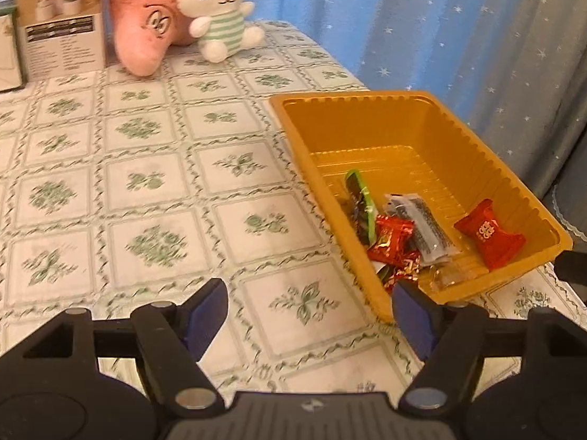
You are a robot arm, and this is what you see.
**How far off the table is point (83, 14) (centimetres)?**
Approx. 9.3 cm.

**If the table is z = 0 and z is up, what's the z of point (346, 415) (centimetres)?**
Approx. 20.4 cm.

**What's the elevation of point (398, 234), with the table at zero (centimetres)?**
Approx. 3.4 cm.

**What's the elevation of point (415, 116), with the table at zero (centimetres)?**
Approx. 3.8 cm.

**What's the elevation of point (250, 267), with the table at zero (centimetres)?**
Approx. 0.0 cm.

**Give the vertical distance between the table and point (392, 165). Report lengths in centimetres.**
Approx. 0.0 cm.

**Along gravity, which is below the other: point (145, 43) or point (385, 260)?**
Point (385, 260).

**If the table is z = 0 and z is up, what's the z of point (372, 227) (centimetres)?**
Approx. 2.9 cm.

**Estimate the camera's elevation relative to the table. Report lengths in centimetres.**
Approx. 26.8 cm.

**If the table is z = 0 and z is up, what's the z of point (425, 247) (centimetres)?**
Approx. 2.1 cm.

